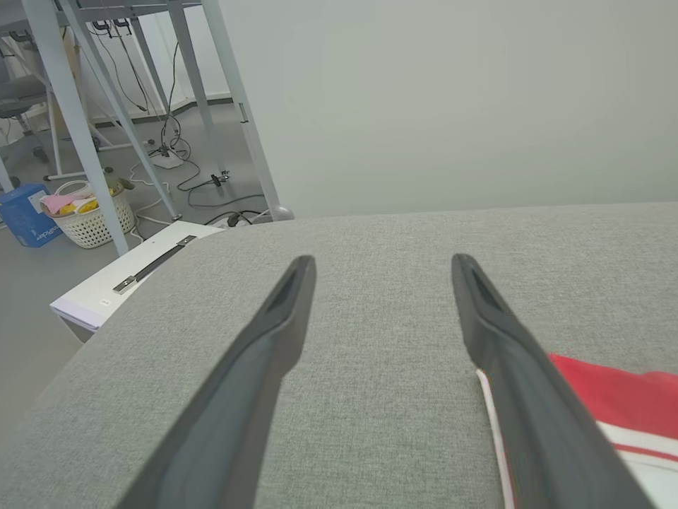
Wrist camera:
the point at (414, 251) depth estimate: 342 mm
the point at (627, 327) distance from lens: 222 mm
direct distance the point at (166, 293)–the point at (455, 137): 481 mm
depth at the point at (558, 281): 269 mm
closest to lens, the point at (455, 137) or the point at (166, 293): The point at (166, 293)
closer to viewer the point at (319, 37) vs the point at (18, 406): The point at (319, 37)
